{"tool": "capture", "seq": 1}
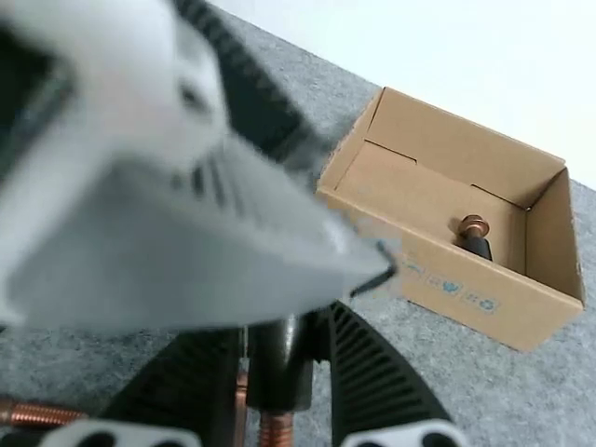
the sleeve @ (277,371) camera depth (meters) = 0.11
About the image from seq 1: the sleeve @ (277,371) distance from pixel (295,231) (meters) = 0.06
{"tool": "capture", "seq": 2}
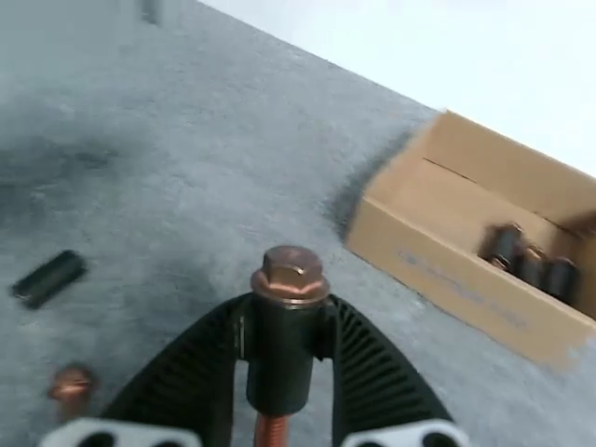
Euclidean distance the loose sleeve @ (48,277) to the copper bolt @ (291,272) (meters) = 0.17
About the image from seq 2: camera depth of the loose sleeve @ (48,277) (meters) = 0.23
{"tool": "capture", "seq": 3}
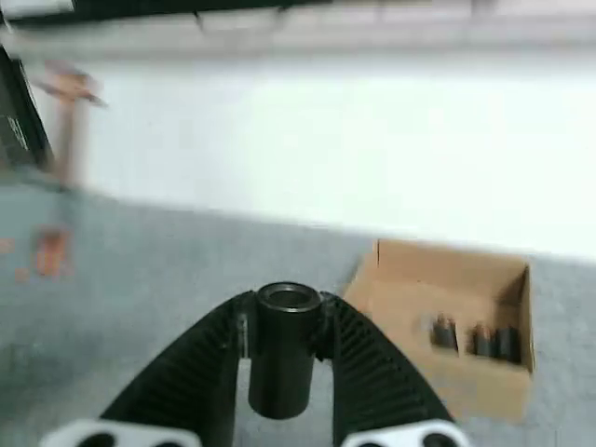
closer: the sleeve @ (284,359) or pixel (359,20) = sleeve @ (284,359)
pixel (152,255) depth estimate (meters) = 0.56
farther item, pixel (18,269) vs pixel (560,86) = pixel (18,269)
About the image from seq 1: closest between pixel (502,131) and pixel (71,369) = pixel (71,369)
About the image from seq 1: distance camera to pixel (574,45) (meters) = 0.35
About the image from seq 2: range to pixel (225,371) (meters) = 0.09
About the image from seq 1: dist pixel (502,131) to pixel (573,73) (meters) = 0.08
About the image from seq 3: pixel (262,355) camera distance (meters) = 0.12
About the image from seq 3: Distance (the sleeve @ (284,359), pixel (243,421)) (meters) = 0.25
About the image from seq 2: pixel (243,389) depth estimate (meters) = 0.21
